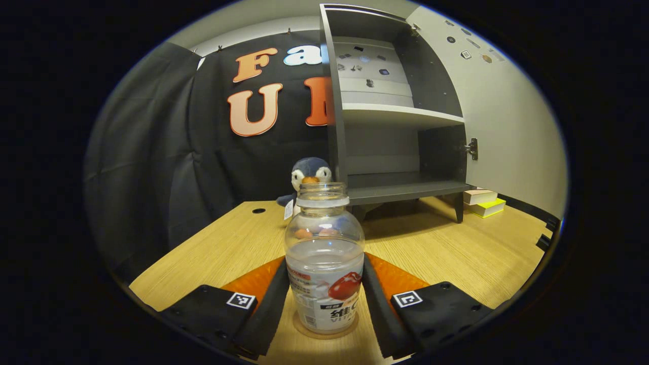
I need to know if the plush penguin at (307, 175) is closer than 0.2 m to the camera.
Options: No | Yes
No

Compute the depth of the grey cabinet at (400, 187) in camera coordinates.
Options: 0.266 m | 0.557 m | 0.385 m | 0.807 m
0.385 m

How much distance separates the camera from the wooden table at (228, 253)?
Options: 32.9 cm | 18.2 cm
32.9 cm

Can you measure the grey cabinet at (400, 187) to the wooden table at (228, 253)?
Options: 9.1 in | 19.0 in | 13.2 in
19.0 in

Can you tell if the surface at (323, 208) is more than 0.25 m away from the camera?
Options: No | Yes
No

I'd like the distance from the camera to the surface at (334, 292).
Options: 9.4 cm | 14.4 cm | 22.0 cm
9.4 cm

